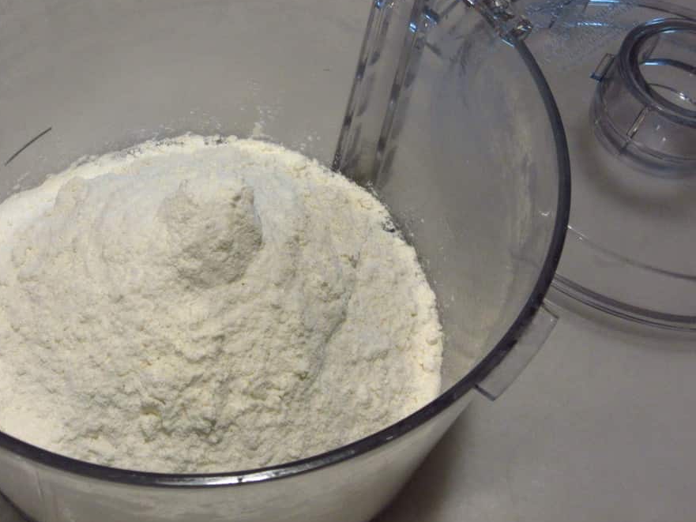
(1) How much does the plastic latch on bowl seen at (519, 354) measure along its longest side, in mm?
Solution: around 30 mm
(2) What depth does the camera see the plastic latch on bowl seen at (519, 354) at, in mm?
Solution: It's 353 mm away.
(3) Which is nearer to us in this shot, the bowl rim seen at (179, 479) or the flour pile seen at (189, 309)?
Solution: The nearer one is the bowl rim.
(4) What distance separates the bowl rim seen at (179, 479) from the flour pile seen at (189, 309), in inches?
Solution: Approximately 3.3 in.
